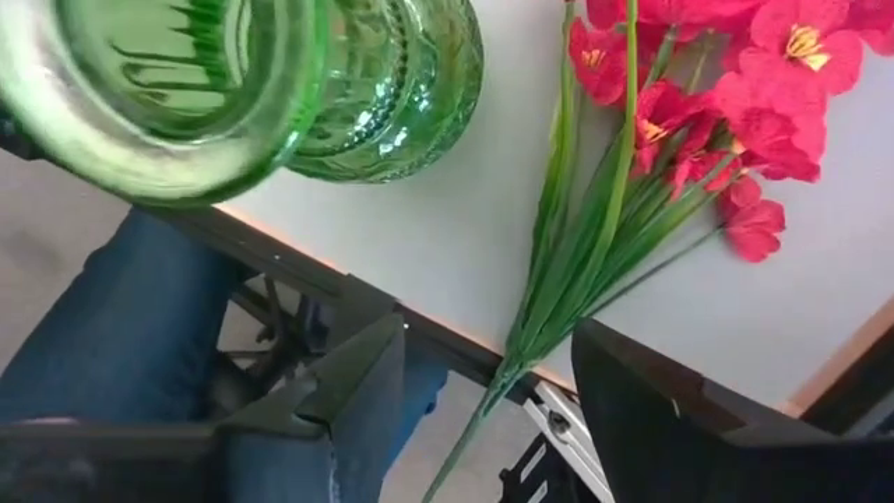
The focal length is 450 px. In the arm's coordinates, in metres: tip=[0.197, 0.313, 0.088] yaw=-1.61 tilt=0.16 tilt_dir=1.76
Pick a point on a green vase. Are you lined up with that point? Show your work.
Green vase: pixel (379, 84)
Spot straight below the gripper: (507, 216)
Offset right in the picture: about -0.027 m
Offset up in the picture: about 0.056 m
Picture right, in the arm's axes = (cos(yaw), sin(yaw)) = (cos(-1.61), sin(-1.61)) = (-0.039, -0.999)
Picture up, in the arm's axes = (-sin(yaw), cos(yaw)) = (0.999, -0.039)
Move = offset right * picture right + offset up * picture up = -0.027 * (-0.039, -0.999) + 0.056 * (0.999, -0.039) = (0.057, 0.025) m
Goal = tip + move = (0.197, 0.313) + (0.057, 0.025) = (0.254, 0.338) m
Distance to move = sqrt(0.057^2 + 0.025^2) = 0.062 m
Lined up (within 0.02 m)? 0.062 >= 0.02, so no
